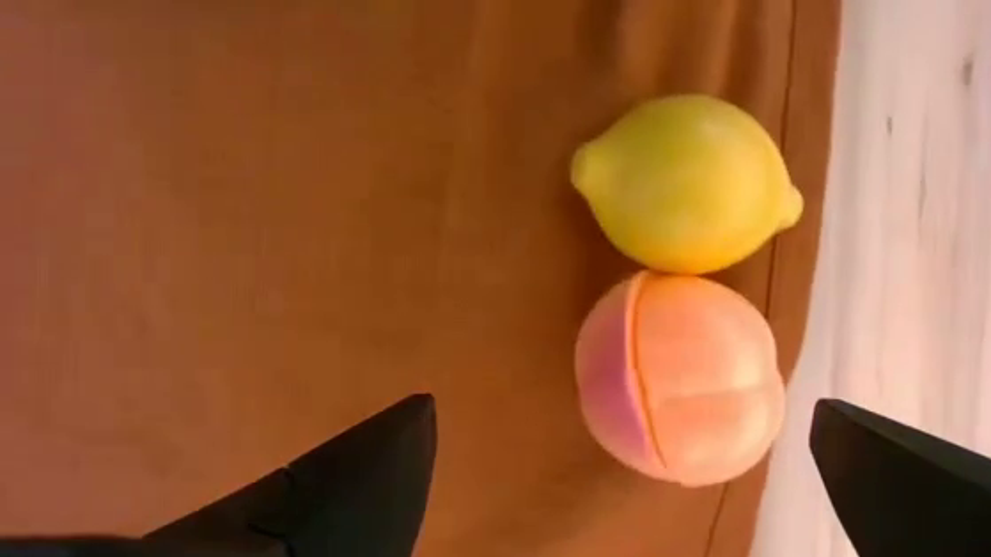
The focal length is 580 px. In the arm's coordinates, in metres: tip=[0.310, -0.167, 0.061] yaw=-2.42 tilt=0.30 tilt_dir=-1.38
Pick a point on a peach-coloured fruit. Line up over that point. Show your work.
Peach-coloured fruit: at (679, 400)
Going straight down, the gripper lands at: (582, 385)
Gap right in the picture ~ 0.021 m
Gap up in the picture ~ -0.001 m
Picture right, in the arm's axes = (cos(yaw), sin(yaw)) = (cos(-2.42), sin(-2.42)) = (-0.751, -0.661)
Picture up, in the arm's axes = (-sin(yaw), cos(yaw)) = (0.661, -0.751)
Move = gap right * picture right + gap up * picture up = 0.021 * (-0.751, -0.661) + (-0.001) * (0.661, -0.751) = (-0.016, -0.013) m
Goal = tip + move = (0.310, -0.167) + (-0.016, -0.013) = (0.294, -0.180) m
Distance to move = sqrt((-0.016)**2 + (-0.013)**2) = 0.021 m
Lined up before moving (within 0.02 m)? 0.021 >= 0.02, so no
